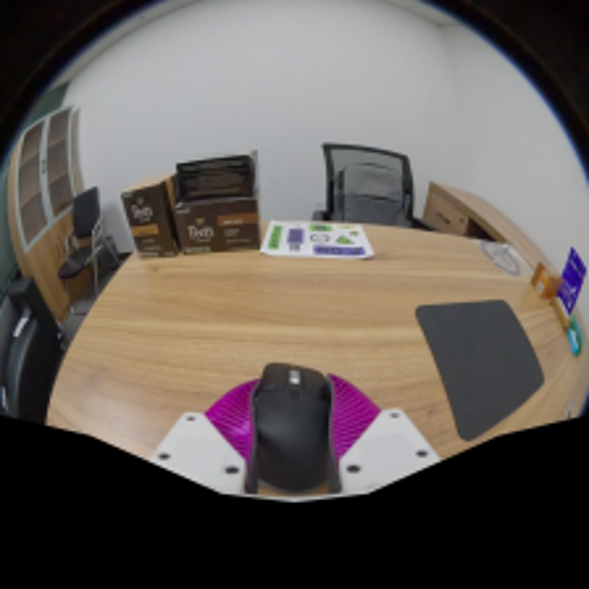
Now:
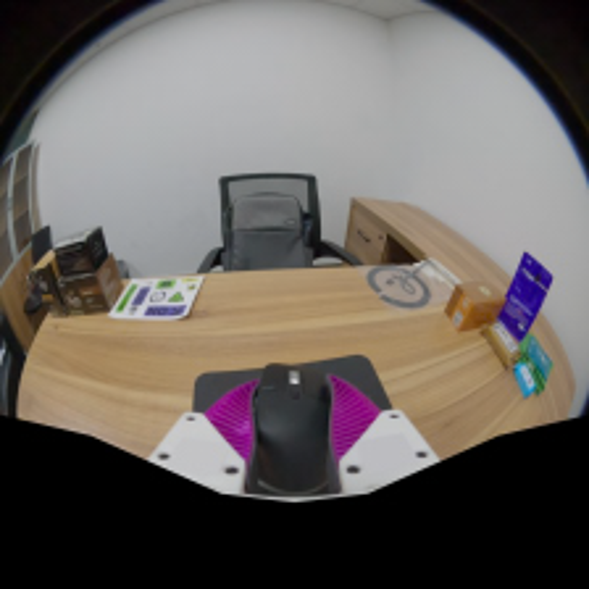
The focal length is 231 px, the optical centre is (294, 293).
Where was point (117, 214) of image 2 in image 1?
hidden
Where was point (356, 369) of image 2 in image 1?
[505, 309]
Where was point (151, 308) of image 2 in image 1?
[320, 248]
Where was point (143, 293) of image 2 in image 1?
[296, 233]
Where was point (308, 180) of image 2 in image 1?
[403, 159]
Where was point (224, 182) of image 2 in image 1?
[327, 149]
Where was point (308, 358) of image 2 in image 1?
[479, 299]
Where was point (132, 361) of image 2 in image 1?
[329, 297]
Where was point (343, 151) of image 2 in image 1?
[416, 137]
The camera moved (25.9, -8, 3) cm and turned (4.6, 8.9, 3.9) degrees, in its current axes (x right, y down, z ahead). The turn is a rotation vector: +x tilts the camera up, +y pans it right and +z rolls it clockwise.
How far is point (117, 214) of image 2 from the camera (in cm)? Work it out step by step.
Same point in image 1: hidden, so can't triangulate
Depth ≈ 126.9 cm
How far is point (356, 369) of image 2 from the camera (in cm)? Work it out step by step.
Same point in image 1: (505, 309)
Lens distortion: too large to triangulate
Depth ≈ 31.3 cm
